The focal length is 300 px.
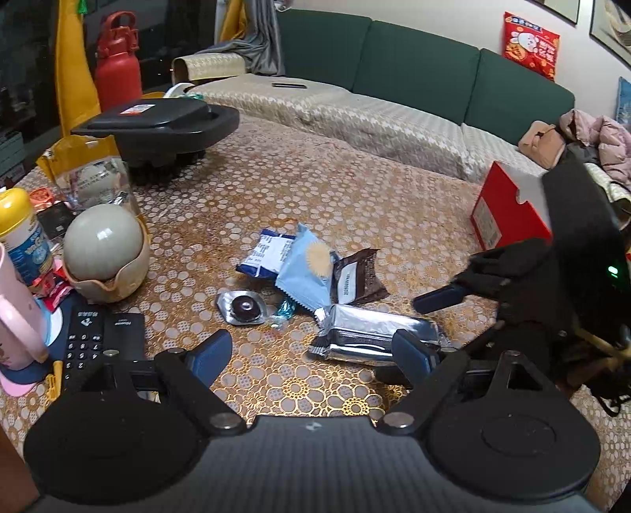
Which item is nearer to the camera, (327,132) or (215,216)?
(215,216)

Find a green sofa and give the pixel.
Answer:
[394,110]

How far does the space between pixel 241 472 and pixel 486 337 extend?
0.518 ft

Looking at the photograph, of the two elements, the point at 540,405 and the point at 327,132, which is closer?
the point at 540,405

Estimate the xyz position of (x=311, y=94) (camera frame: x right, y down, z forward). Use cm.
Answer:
(-0.4, -74.4, 115.3)

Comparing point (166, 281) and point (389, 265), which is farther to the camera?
point (389, 265)

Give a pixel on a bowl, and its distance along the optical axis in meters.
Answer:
(104,252), 0.199 meters

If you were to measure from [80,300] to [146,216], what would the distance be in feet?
0.518

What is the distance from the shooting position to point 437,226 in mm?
395

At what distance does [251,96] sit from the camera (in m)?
1.079

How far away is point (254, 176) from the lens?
431 mm

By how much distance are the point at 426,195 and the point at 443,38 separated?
4.436ft

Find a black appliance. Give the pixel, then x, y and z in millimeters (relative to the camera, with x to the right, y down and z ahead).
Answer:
[157,126], at (-207, -182, 325)

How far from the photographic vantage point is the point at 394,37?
1.199 meters

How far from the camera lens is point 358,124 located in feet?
3.218

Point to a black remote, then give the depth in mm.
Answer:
[98,343], 189 mm

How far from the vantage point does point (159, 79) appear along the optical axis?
139.2 cm

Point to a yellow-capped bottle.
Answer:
[19, 233]

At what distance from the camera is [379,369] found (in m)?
0.220

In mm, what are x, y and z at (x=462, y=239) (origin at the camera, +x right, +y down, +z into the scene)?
(213, -34, 382)

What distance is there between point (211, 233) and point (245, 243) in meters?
0.044

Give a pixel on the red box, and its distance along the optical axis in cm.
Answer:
(504, 208), 32.4 cm

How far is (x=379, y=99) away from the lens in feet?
4.337
